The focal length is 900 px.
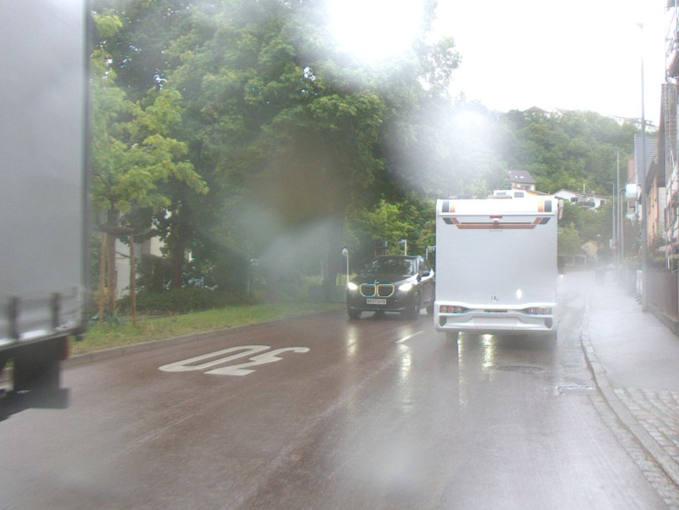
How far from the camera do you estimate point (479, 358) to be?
1568 cm

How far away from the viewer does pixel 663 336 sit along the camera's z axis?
16.5 metres

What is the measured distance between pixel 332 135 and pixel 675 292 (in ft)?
32.3

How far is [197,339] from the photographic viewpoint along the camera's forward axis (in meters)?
16.9

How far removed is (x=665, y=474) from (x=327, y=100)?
1732 centimetres

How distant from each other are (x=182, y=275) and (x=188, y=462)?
2689cm

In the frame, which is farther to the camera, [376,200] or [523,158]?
[376,200]

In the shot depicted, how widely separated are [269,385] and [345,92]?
13305 millimetres

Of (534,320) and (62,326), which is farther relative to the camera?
(534,320)

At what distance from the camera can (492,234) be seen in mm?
15721

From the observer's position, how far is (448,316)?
1584 cm

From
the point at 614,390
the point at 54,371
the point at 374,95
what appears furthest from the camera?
the point at 374,95

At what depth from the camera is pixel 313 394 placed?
34.5 feet

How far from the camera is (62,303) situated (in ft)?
18.8

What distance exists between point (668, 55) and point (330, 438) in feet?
72.4

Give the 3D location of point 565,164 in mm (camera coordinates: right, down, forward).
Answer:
(3931, -1493, 15379)

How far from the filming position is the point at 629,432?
26.7 feet

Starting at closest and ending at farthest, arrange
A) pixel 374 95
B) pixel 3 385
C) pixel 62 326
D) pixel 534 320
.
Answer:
pixel 3 385 < pixel 62 326 < pixel 534 320 < pixel 374 95

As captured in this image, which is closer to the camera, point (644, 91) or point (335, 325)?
point (335, 325)

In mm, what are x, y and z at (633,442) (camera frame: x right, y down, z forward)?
(2567, 1566, 7713)

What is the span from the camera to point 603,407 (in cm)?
956

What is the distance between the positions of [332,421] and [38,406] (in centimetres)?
327

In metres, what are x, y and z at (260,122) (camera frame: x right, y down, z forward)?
(-2.19, -3.51, 25.28)
